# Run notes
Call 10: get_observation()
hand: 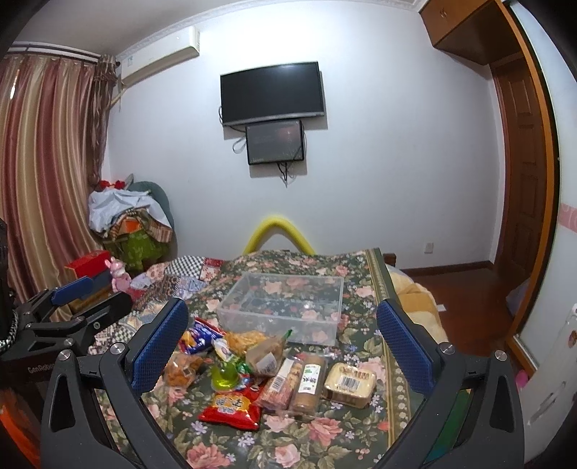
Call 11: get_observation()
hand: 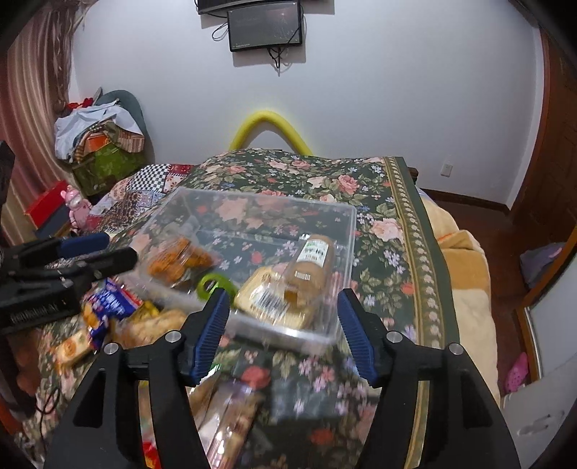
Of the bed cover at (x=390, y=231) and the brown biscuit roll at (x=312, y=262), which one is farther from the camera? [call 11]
bed cover

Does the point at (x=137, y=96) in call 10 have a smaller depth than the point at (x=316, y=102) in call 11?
No.

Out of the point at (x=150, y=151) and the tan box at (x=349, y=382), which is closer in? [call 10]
tan box at (x=349, y=382)

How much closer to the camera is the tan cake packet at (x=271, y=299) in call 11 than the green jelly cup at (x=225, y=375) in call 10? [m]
0.10

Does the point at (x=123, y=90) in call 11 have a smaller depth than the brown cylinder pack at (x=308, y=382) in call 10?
No.

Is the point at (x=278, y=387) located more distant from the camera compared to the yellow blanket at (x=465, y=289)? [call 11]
No.

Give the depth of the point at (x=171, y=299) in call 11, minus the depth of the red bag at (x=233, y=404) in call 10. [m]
-0.07

